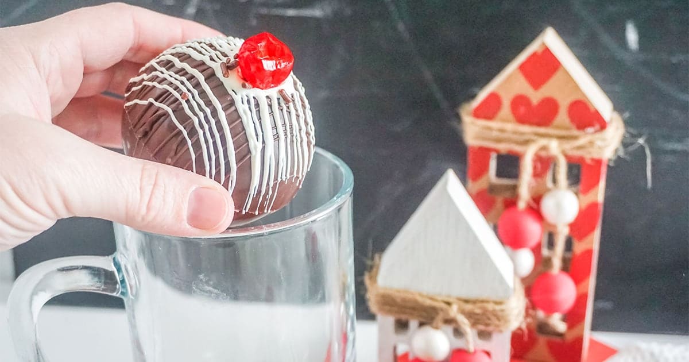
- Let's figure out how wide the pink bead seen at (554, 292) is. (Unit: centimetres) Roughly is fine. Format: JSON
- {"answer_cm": 2}
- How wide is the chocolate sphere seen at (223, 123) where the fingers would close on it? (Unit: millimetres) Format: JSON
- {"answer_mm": 59}
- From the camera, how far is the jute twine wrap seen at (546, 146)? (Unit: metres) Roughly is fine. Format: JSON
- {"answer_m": 0.43}
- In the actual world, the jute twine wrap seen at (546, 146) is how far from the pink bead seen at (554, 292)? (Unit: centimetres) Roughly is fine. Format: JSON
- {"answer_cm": 7}
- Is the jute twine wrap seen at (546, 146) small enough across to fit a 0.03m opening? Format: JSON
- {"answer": false}
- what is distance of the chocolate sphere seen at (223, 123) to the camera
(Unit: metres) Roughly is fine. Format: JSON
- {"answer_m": 0.36}
